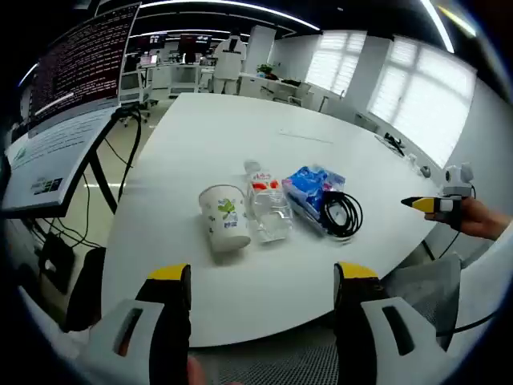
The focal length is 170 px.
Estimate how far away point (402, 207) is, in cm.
47.8
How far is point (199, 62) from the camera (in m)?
2.325
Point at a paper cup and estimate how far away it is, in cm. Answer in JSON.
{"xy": [225, 216], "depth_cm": 21.3}
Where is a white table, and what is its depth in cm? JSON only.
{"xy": [240, 128], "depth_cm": 58.3}
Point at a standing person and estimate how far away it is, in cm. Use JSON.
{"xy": [230, 54], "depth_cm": 198.1}
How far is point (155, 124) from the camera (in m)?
2.029
